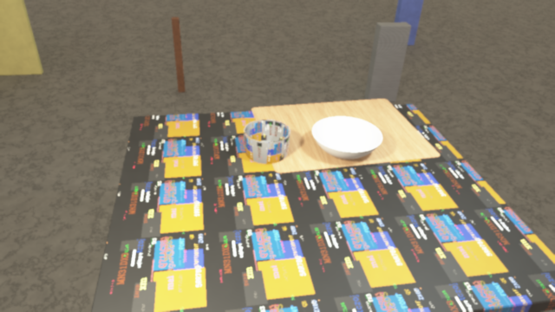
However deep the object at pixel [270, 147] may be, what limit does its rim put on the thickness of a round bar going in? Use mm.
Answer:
~107 mm
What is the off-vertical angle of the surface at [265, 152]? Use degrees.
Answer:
~2°
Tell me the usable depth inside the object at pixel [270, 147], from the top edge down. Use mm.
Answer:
~59 mm
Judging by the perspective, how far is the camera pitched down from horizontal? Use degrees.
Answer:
~33°
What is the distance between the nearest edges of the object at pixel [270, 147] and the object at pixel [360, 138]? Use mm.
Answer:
~57 mm
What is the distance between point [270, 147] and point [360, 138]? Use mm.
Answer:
~259 mm
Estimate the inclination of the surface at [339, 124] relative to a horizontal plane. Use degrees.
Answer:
~58°
